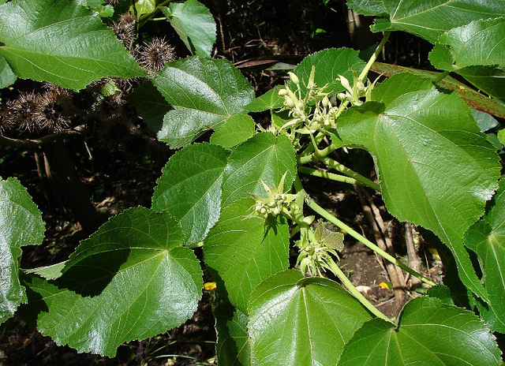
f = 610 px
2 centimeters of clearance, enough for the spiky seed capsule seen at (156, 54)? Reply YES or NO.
NO
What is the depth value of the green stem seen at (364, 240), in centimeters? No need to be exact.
51 centimeters
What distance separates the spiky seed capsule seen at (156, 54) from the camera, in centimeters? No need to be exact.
62 centimeters
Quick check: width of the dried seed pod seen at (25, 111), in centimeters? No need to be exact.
4 centimeters
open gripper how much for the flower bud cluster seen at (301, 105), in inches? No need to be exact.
2 inches
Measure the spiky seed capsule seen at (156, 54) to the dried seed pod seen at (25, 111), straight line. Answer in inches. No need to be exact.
5 inches
